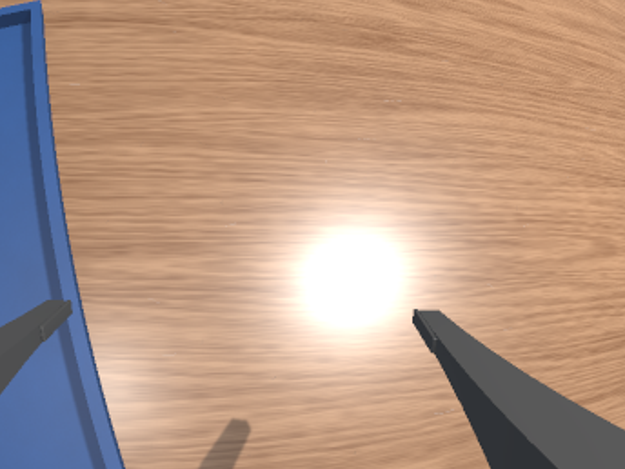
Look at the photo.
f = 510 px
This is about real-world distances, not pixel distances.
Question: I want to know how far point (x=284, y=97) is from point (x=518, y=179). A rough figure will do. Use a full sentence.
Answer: The 3D distance between point (x=284, y=97) and point (x=518, y=179) comes to 144 mm.

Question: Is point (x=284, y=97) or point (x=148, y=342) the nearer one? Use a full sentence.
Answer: Weighing point (x=284, y=97) against point (x=148, y=342) for camera distance, the nearer is point (x=148, y=342).

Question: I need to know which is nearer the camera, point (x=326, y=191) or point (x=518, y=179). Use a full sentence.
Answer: When point (x=326, y=191) and point (x=518, y=179) are compared by distance to the camera, the closer is point (x=326, y=191).

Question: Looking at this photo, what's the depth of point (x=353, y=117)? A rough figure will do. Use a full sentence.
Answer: The camera depth at point (x=353, y=117) is 261 mm.

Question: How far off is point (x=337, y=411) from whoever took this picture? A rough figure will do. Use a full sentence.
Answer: The depth of point (x=337, y=411) is 207 mm.

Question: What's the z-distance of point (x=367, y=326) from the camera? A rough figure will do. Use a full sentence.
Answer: The depth of point (x=367, y=326) is 224 mm.

